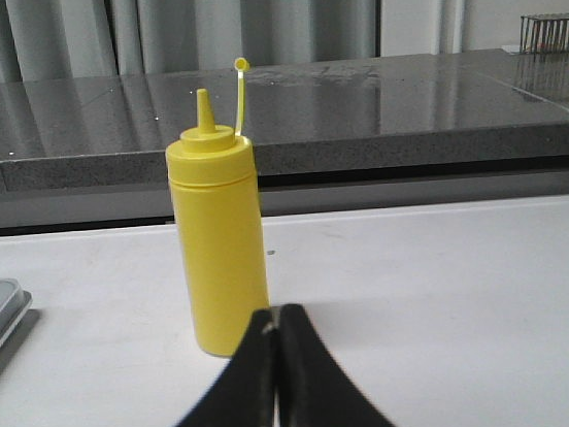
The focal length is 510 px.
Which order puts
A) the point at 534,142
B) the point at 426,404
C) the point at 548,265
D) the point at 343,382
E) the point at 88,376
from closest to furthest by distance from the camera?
the point at 343,382, the point at 426,404, the point at 88,376, the point at 548,265, the point at 534,142

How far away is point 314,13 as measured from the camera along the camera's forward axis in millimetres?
1077

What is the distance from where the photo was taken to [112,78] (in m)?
1.07

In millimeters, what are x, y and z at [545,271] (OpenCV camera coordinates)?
(240, 53, 475)

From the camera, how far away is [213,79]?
3.353ft

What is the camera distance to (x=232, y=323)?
1.257ft

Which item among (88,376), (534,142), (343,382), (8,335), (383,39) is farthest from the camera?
(383,39)

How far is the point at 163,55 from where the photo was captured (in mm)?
1109

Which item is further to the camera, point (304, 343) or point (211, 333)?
point (211, 333)

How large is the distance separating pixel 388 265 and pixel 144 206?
0.30 m

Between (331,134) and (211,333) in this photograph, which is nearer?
(211,333)

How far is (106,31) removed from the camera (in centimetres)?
108.4

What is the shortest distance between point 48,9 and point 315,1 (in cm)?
57.3

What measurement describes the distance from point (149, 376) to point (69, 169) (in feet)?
1.02

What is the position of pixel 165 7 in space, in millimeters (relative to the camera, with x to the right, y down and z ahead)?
(-253, -437, 1077)

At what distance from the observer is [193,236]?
1.161 feet

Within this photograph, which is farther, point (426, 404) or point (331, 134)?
point (331, 134)

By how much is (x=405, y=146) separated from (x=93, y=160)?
1.182 feet

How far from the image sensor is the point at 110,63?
43.58 inches

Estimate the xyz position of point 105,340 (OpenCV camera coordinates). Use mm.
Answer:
(-148, 105, 422)

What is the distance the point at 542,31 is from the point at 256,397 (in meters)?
1.12

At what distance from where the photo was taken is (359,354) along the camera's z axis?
39.0 centimetres

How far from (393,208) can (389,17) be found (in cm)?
62.3
